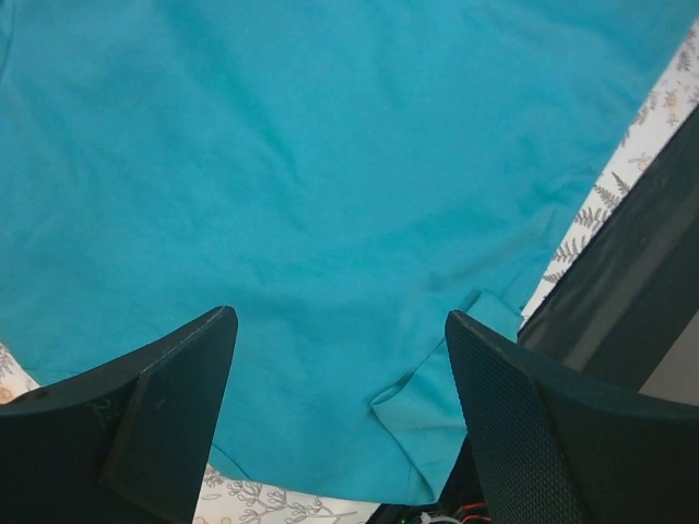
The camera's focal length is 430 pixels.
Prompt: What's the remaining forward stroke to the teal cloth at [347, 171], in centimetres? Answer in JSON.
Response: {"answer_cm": 18.1}

